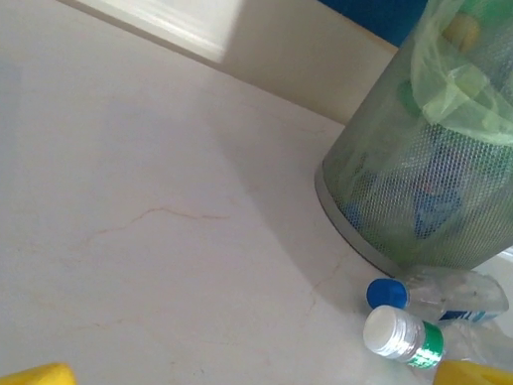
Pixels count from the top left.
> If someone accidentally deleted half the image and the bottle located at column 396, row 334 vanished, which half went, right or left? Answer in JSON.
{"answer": "right"}
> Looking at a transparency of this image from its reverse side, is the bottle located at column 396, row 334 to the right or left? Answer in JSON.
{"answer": "left"}
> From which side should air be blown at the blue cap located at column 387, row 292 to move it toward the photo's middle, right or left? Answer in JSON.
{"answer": "right"}
